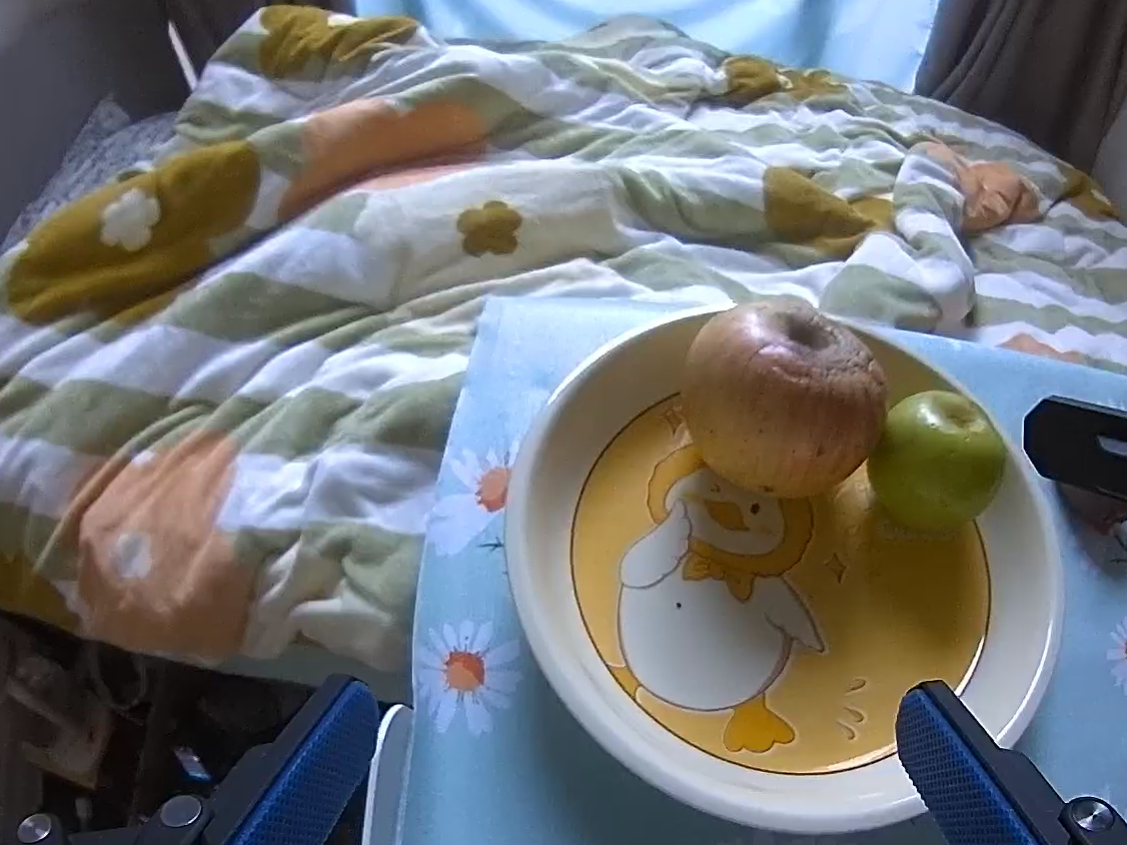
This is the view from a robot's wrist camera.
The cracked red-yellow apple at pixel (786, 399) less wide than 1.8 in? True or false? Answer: False.
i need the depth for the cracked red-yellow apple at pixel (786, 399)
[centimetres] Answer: About 17.9 cm.
